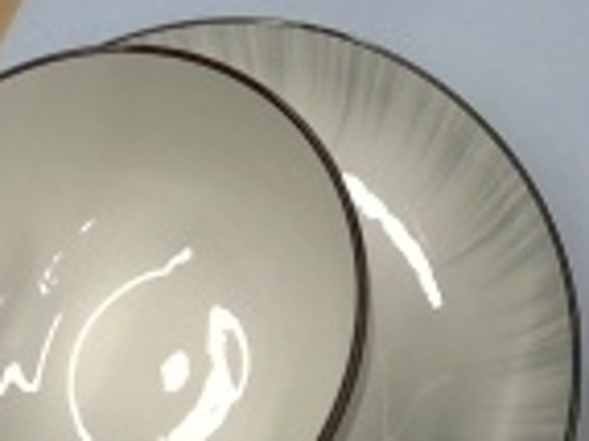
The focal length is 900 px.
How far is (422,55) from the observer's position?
26.4 centimetres

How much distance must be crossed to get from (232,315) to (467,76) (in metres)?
0.096

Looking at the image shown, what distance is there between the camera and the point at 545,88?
252 mm

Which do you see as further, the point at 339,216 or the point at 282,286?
the point at 282,286

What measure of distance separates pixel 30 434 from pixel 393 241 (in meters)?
0.108

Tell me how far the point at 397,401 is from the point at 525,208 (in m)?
0.056

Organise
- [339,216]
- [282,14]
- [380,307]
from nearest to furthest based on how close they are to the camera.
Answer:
[339,216]
[380,307]
[282,14]

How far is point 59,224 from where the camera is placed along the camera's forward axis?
0.246m

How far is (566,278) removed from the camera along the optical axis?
0.196 m

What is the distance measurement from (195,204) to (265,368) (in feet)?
0.156

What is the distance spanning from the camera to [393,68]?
227 mm

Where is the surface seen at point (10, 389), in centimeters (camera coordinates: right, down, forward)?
(-7.7, 4.6, 24.0)

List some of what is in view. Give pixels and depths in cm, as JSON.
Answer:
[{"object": "bowl", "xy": [113, 360], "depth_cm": 24.1}, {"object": "plate", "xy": [463, 381], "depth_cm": 21.3}]

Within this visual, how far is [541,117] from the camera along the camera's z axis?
24.8 centimetres

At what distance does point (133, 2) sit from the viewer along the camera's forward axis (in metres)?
0.295

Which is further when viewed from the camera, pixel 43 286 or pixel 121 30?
pixel 121 30

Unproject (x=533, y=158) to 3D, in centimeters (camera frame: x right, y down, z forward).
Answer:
(6.5, -1.7, 24.4)

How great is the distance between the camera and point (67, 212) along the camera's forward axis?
24.5 centimetres
